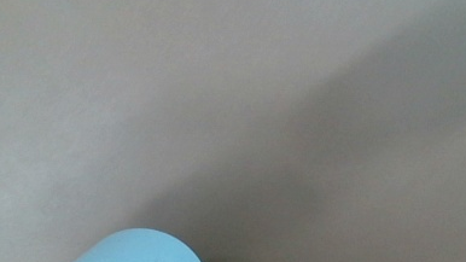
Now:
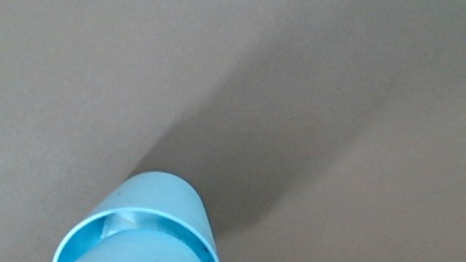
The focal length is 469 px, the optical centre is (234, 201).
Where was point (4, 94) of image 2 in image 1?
[76, 225]
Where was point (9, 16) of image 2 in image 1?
[95, 185]
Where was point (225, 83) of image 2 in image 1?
out of view
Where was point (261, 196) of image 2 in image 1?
out of view
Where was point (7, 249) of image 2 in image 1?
out of view
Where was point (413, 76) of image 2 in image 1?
out of view
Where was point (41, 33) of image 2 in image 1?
[111, 200]
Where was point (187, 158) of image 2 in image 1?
out of view
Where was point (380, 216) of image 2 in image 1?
out of view
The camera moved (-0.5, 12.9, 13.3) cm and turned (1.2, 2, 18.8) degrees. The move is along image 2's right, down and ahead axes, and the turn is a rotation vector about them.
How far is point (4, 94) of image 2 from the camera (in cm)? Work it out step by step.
In image 1: (76, 225)
Lens distortion: small
Corrected for the turn = (76, 225) rotated by (-1.2, -2, -18.8) degrees = (76, 288)
Disparity in y = 288 − 94 = 194 px
Pixels from centre = 288 − 201 = 87 px
Depth = (focal length × move down − pixels from centre × move ahead) ÷ disparity = (469 × 12.9 − 87 × 13.3) ÷ 194 = (6050.1 − 1157.1) ÷ 194 = 4893 ÷ 194 = 25.2 cm
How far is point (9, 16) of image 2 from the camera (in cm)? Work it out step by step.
In image 1: (95, 185)
Lens distortion: small
Corrected for the turn = (95, 185) rotated by (-1.2, -2, -18.8) degrees = (81, 243)
Disparity in y = 243 − 16 = 227 px
Pixels from centre = 243 − 201 = 42 px
Depth = (focal length × move down − pixels from centre × move ahead) ÷ disparity = (469 × 12.9 − 42 × 13.3) ÷ 227 = (6050.1 − 558.6) ÷ 227 = 5491.5 ÷ 227 = 24.2 cm
